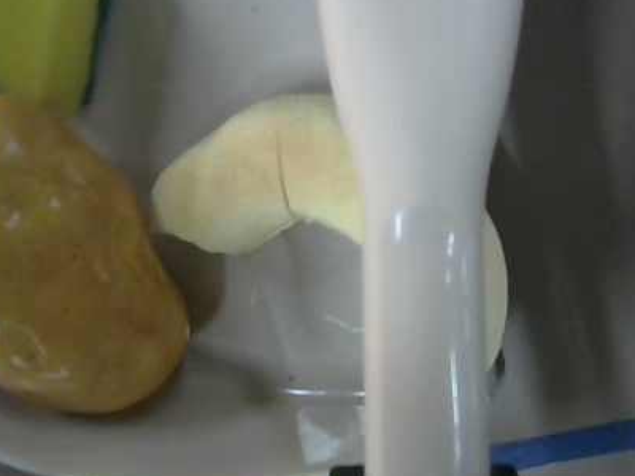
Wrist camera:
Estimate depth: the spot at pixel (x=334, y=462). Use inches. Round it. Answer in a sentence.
Measured from the camera, the spot at pixel (x=334, y=462) is 8in away.
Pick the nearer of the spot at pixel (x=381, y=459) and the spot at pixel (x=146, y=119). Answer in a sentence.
Of the two, the spot at pixel (x=381, y=459) and the spot at pixel (x=146, y=119), the one nearest the camera is the spot at pixel (x=381, y=459).
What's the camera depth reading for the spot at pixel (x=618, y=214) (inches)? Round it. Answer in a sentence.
The depth of the spot at pixel (x=618, y=214) is 8in.
